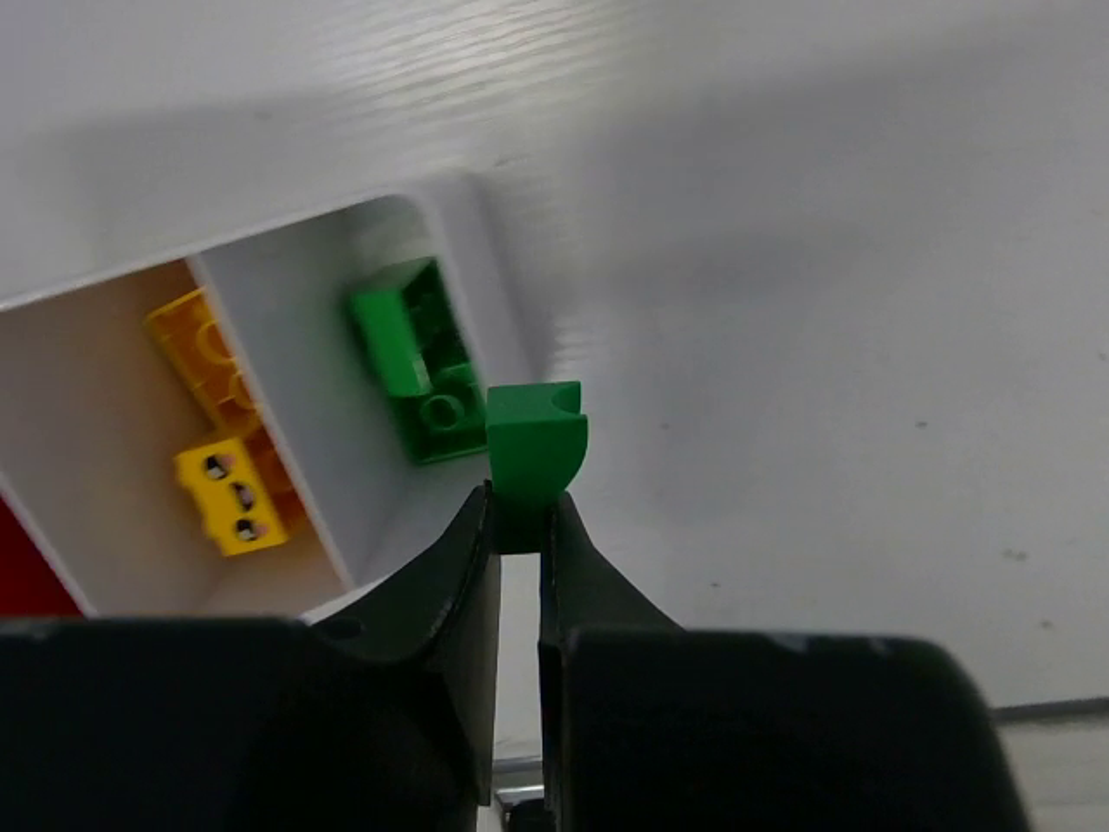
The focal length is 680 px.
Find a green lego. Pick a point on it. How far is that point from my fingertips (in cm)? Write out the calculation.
Where the fingertips would meet: pixel (525, 501), depth ≈ 14.9 cm
Green lego: pixel (538, 429), depth ≈ 12.8 cm
Ahead = object depth - fingertip depth = 12.8 - 14.9 = -2.1 cm
Right of the fingertips ≈ 0.3 cm
Down from the fingertips ≈ -1.6 cm
Distance = √(ahead² + right² + down²) = √((-2.1)² + 0.3² + (-1.6)²) = 2.7 cm
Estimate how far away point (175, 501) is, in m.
0.191
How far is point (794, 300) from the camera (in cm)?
23.0
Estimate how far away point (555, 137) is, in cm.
21.3
